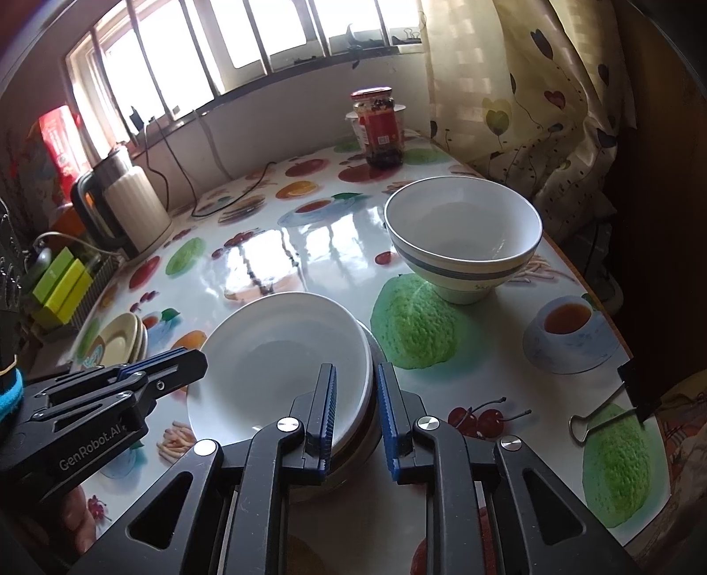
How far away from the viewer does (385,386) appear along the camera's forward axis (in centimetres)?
10.0

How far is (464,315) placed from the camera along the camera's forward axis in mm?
198

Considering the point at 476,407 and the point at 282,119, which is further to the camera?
the point at 282,119

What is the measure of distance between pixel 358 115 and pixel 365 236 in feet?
0.756

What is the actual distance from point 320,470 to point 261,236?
1.103ft

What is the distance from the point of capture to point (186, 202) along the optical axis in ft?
1.991

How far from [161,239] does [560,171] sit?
2.629ft

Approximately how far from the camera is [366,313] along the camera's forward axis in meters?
0.222

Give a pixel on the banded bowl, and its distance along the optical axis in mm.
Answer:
(464, 239), 201 mm

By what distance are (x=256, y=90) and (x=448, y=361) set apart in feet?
2.187

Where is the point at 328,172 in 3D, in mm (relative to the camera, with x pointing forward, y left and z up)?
(455, 46, 233)

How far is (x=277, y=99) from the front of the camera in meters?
0.486

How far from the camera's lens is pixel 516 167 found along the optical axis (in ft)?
1.324

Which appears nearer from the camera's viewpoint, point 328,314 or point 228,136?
point 328,314

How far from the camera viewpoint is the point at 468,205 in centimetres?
19.7

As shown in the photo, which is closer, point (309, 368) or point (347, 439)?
point (347, 439)

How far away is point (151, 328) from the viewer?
0.282 metres

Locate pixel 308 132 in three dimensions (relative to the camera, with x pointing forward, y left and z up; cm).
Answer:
(55.5, 10.7, 40.3)
